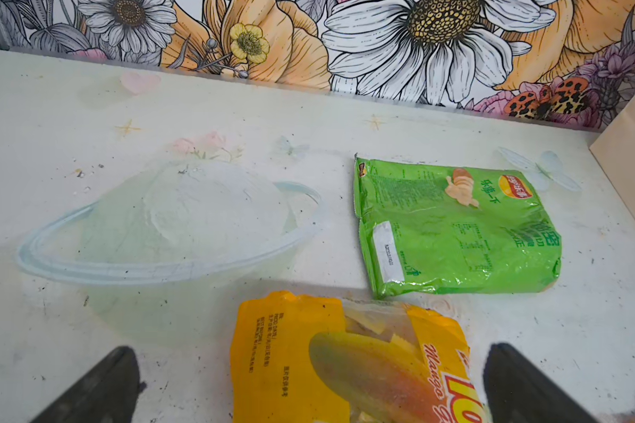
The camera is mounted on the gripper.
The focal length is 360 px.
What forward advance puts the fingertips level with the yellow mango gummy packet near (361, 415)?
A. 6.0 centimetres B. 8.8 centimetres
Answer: A
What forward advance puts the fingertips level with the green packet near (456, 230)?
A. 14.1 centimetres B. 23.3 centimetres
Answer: B
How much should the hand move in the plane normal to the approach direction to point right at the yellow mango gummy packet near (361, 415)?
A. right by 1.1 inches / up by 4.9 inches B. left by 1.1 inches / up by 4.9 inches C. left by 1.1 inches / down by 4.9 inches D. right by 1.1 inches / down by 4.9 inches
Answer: D
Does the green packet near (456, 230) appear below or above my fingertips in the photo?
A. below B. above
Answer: B
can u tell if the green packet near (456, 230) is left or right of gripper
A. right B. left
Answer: A
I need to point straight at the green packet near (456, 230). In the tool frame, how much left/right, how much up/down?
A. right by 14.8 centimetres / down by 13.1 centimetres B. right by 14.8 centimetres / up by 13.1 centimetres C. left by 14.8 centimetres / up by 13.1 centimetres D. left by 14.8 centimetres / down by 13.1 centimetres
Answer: A
